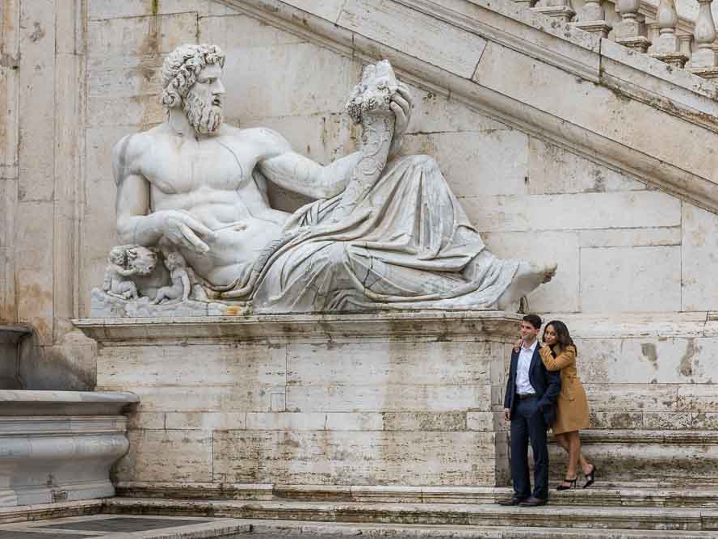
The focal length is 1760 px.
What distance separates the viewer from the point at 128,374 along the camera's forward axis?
12460mm

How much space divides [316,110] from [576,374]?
312 cm

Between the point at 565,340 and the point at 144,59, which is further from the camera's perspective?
the point at 144,59

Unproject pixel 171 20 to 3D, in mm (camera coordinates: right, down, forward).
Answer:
(-1438, -1909, 13514)

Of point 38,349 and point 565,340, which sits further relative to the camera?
point 38,349

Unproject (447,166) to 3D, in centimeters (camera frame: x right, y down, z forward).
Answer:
(64, -75, 1272)

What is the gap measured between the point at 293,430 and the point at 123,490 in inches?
51.5

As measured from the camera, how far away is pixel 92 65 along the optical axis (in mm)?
13688

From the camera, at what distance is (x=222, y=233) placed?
12.4 m

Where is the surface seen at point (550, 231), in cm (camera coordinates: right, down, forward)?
(135, -27, 1243)

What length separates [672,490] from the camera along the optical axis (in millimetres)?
11000

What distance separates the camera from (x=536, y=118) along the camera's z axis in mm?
12409

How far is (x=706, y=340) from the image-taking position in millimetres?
11874

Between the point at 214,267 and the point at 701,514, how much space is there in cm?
396

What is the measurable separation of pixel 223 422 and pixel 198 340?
1.99ft

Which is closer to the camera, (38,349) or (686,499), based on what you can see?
(686,499)

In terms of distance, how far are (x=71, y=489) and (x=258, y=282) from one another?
189 cm

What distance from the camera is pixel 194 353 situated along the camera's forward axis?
12.3 meters

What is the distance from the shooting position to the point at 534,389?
36.3 ft

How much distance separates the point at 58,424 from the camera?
11656mm

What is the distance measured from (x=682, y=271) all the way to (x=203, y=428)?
3.47 meters
